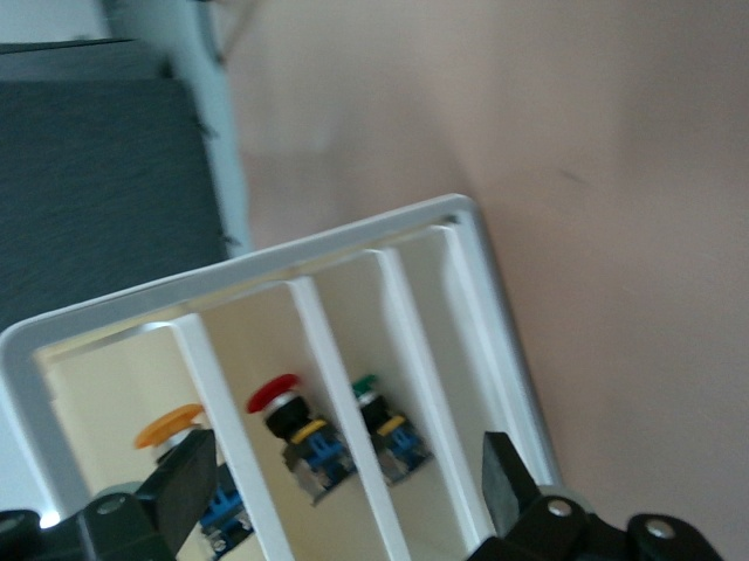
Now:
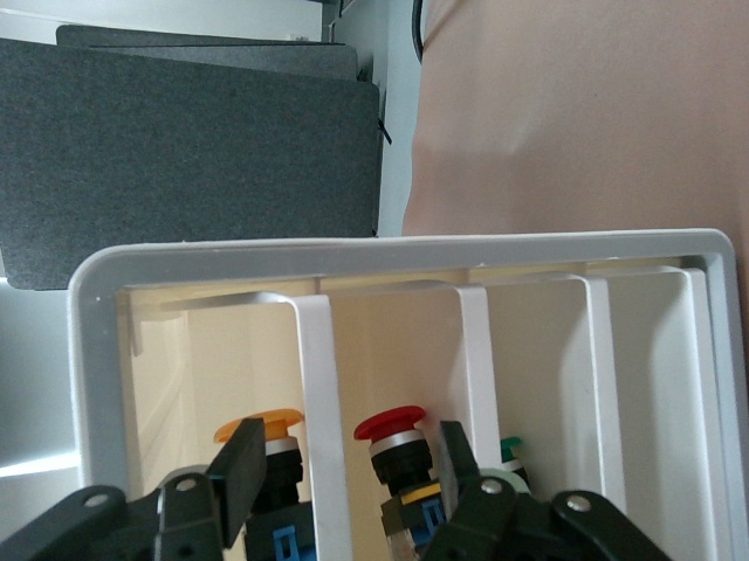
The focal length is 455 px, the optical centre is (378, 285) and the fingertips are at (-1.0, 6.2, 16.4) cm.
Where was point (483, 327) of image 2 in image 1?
[318, 305]
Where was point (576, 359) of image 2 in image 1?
[390, 307]
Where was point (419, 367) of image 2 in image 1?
[282, 344]
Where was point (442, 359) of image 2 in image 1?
[296, 334]
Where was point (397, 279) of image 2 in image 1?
[244, 287]
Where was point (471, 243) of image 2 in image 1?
[288, 249]
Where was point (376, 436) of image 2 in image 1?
[264, 405]
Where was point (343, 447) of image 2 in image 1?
[241, 421]
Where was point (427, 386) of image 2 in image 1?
[292, 354]
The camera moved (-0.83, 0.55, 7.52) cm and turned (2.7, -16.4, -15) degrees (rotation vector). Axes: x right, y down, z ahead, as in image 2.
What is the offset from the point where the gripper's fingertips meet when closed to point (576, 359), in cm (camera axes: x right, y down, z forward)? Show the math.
Match in image 1: (390, 307)
Lens distortion: small
Without the rotation = (390, 307) rotated by (-2.7, 16.4, 15) degrees = (514, 350)
Shift in x = 514 - 576 = -62 px
Pixels from centre = 514 - 378 = 136 px
Depth = (focal length · move right - pixels from centre · move ahead) / shift = (455 · (-0.83) - 136 · 7.52) / (-62) = (-377.65 - 1022.72) / (-62) = -1400.37 / (-62) = 22.6 cm
Right of the camera = (x - centre x) · depth / focal length = (576 - 378) · 22.6 / 455 = 9.8 cm
Down from the camera = (y - centre y) · depth / focal length = (359 - 285) · 22.6 / 455 = 3.7 cm
Offset = (right, down, depth) - fingertips = (9.8, 3.7, 22.6) - (-1.0, 6.2, 16.4) = (10.8, -2.5, 6.2) cm
Would the fingertips close on that exact spot? no
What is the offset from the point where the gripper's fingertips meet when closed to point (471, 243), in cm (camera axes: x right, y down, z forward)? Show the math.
Match in image 1: (288, 249)
Lens distortion: small
Without the rotation = (288, 249) rotated by (-2.7, 16.4, 15) degrees = (428, 266)
Shift in x = 428 - 471 = -43 px
Pixels from centre = 428 - 378 = 50 px
Depth = (focal length · move right - pixels from centre · move ahead) / shift = (455 · (-0.83) - 50 · 7.52) / (-43) = (-377.65 - 376) / (-43) = -753.65 / (-43) = 17.5 cm
Right of the camera = (x - centre x) · depth / focal length = (471 - 378) · 17.5 / 455 = 3.6 cm
Down from the camera = (y - centre y) · depth / focal length = (243 - 285) · 17.5 / 455 = -1.6 cm
Offset = (right, down, depth) - fingertips = (3.6, -1.6, 17.5) - (-1.0, 6.2, 16.4) = (4.6, -7.8, 1.1) cm
Would the fingertips close on that exact spot? no
